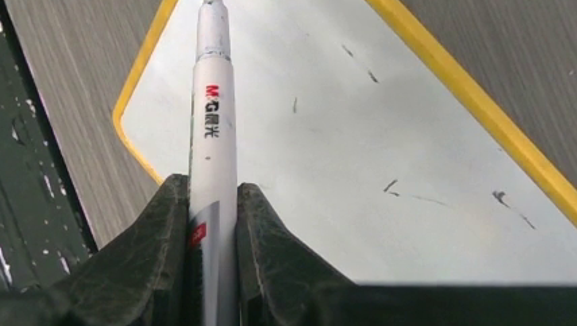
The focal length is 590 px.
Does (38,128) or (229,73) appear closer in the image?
(229,73)

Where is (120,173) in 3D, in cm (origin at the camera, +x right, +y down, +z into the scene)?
(-10.6, 0.6, 36.1)

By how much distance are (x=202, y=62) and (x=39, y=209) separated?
273 millimetres

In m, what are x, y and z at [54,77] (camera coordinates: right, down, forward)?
(-0.149, -0.054, 0.356)

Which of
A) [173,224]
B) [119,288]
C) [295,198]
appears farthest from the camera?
[295,198]

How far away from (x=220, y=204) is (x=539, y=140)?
0.940 ft

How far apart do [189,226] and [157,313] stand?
43mm

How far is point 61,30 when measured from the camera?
0.35 metres

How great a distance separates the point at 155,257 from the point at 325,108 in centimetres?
12.5

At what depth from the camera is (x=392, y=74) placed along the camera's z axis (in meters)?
0.18

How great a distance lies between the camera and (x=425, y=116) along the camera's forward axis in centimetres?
18.5

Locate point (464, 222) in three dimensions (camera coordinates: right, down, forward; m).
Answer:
(0.057, 0.019, 0.200)

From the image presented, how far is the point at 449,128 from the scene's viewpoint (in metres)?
0.18

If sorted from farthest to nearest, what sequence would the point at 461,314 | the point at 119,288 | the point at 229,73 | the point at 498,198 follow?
1. the point at 498,198
2. the point at 229,73
3. the point at 119,288
4. the point at 461,314

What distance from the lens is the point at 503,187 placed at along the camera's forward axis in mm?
185

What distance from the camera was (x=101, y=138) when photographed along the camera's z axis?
35.9cm

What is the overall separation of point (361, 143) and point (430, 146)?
0.03m

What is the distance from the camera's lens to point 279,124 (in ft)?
0.74

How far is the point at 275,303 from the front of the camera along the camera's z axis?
7.3cm

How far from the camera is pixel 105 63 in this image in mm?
354

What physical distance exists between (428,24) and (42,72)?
23.9 centimetres

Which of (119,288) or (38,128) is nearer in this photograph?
(119,288)
